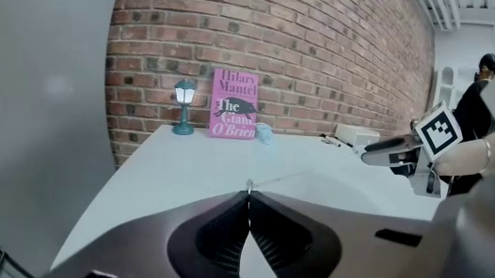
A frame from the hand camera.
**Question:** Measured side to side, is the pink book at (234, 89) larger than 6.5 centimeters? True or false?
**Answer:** true

